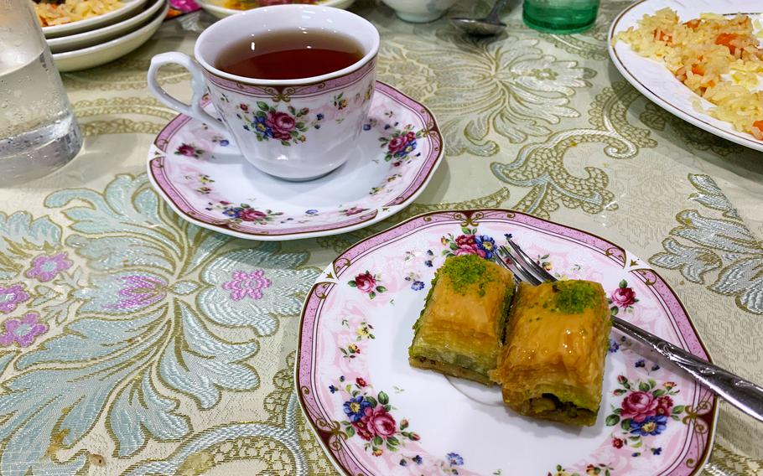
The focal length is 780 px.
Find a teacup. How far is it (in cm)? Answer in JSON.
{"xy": [281, 106], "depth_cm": 33.5}
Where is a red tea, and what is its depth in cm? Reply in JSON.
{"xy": [289, 54], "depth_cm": 37.6}
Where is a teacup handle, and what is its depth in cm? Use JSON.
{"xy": [194, 85], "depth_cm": 36.7}
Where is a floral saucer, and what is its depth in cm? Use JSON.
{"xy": [297, 205], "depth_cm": 35.8}
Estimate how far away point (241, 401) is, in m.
0.29
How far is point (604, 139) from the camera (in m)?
0.41
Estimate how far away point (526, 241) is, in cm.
32.2
